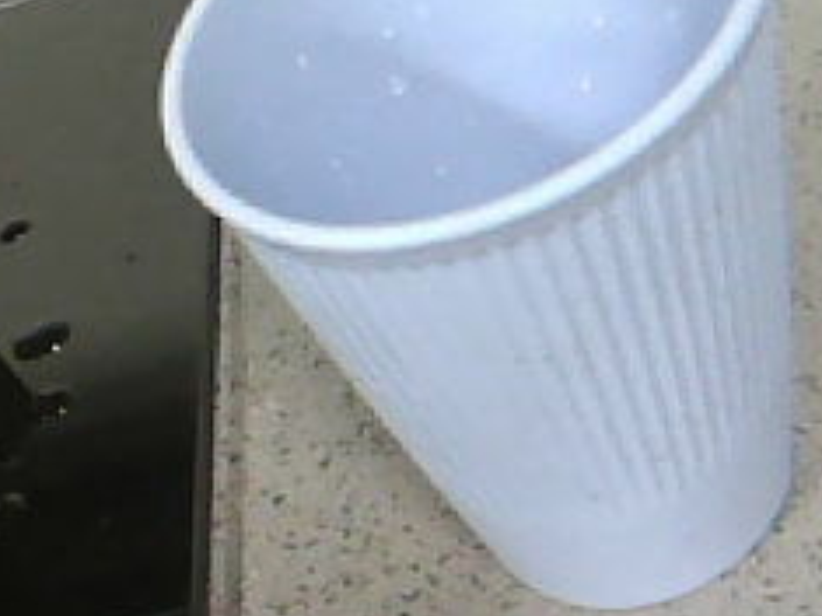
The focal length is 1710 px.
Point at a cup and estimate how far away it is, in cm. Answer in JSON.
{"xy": [470, 92], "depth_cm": 27.6}
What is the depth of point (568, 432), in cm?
24.1
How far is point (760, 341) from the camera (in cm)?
24.9
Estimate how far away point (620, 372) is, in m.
0.232
